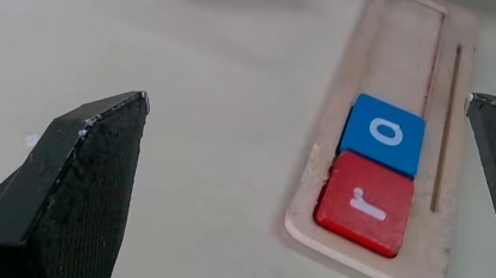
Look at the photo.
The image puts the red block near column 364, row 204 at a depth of 16.8 cm.
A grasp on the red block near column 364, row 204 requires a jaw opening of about 3.1 cm.
